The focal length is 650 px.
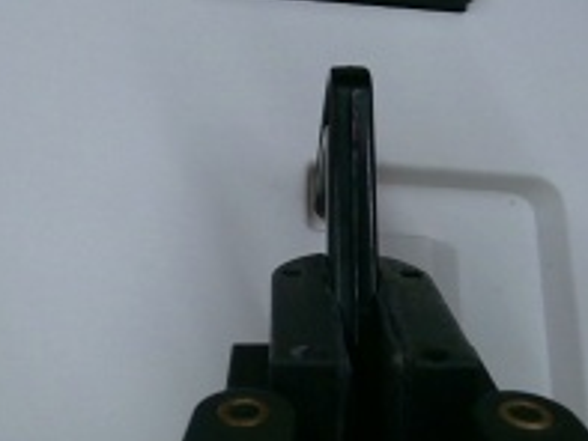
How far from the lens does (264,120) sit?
0.467 feet

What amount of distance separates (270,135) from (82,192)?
41mm

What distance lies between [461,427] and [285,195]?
71mm

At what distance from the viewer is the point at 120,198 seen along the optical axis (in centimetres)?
12.8

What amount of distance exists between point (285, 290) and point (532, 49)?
108 mm

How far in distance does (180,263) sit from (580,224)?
3.40 inches

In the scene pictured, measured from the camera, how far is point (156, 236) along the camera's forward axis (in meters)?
0.125

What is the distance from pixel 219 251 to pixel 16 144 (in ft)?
0.155

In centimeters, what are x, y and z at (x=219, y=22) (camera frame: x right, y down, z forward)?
(-1.8, -4.6, 15.5)

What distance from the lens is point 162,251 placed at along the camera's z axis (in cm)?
12.4

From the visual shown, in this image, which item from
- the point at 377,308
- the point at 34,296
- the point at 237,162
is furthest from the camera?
the point at 237,162

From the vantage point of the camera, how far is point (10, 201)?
12.4 cm

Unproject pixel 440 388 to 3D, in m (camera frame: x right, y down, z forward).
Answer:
(0.016, 0.019, 0.072)

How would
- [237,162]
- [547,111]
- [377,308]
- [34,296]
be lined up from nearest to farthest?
[377,308] < [34,296] < [237,162] < [547,111]

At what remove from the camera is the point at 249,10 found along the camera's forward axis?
6.20 inches

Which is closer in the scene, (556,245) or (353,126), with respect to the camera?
(353,126)

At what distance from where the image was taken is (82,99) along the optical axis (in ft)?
0.455

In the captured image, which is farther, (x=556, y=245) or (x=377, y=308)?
(x=556, y=245)

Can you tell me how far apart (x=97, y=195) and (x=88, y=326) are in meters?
0.028

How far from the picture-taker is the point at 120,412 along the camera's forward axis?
0.350ft

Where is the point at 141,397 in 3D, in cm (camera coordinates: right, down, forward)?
(-2.6, 3.0, 10.9)

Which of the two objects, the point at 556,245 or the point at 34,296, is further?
the point at 556,245

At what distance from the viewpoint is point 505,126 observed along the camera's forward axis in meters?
0.153
